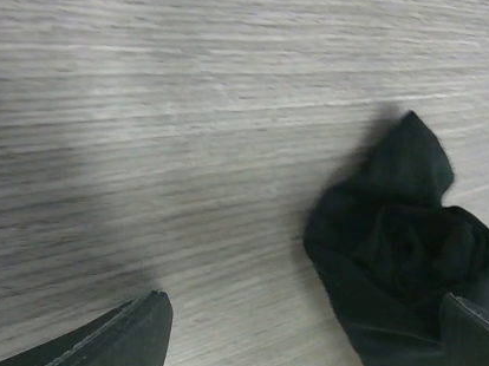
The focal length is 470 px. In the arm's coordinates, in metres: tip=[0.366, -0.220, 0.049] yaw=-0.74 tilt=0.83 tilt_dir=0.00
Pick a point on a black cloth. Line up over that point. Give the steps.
Black cloth: at (389, 250)
Going straight down, the gripper lands at: (248, 268)
Gap right in the image ≈ 0.044 m
Gap up in the image ≈ 0.005 m
Image right, in the arm's axes = (cos(yaw), sin(yaw)) = (cos(-0.74), sin(-0.74)) = (0.738, -0.674)
Image up, in the arm's axes = (-sin(yaw), cos(yaw)) = (0.674, 0.738)
Move = gap right * image right + gap up * image up = 0.044 * (0.738, -0.674) + 0.005 * (0.674, 0.738) = (0.036, -0.026) m
Target = tip + move = (0.366, -0.220) + (0.036, -0.026) = (0.402, -0.246) m
Length of the move = sqrt(0.036^2 + (-0.026)^2) = 0.044 m
Lined up to begin with (within 0.02 m)? 0.044 >= 0.02, so no
